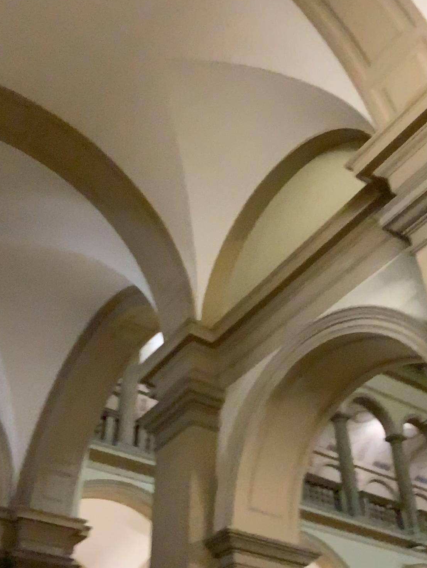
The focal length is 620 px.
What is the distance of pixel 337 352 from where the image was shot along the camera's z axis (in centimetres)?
392

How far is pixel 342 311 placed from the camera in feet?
12.2

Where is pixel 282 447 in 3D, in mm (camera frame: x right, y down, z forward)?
(465, 1108, 4182)

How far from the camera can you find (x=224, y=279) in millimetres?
4922

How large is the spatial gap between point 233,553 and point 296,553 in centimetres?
44

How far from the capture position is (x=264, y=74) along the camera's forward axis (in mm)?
4516

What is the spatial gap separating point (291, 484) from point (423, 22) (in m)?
3.00

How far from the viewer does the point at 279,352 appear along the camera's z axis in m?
4.11

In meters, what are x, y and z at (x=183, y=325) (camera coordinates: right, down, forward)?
(-0.24, 0.33, 4.91)

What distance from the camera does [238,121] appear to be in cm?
501

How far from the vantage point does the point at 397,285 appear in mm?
3424

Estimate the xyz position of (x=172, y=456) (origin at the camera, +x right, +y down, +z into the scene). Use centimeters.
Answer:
(-29, 122, 436)

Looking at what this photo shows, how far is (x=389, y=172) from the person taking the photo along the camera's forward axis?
349cm

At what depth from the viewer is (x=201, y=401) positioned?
455 centimetres

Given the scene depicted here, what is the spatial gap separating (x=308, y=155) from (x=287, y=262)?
110cm

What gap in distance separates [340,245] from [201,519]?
6.50ft
